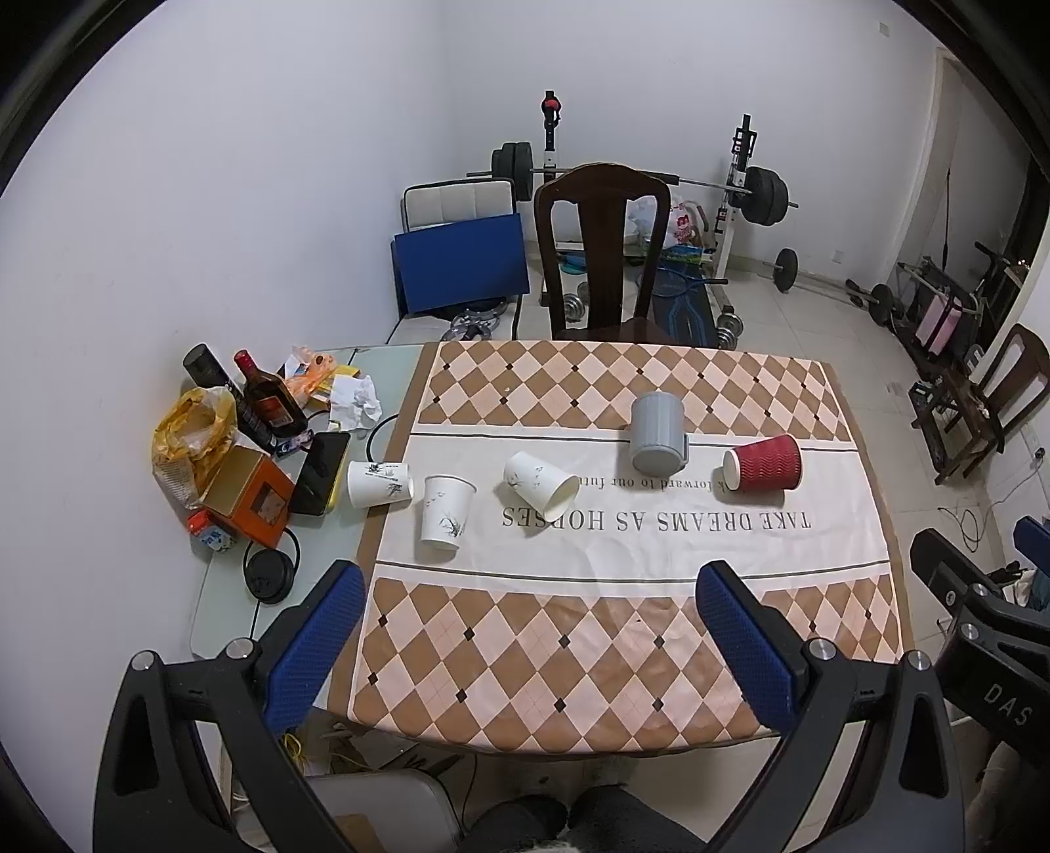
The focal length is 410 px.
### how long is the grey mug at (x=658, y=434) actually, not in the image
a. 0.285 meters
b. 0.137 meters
b

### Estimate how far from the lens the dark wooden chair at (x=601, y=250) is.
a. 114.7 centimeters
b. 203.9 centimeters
a

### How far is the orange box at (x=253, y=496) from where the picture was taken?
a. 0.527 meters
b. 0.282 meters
a

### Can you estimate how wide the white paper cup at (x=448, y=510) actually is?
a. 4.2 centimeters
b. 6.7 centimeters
b

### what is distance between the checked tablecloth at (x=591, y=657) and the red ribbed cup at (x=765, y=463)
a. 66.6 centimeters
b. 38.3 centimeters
b

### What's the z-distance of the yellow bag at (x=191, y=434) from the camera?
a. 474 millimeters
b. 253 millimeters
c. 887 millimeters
a

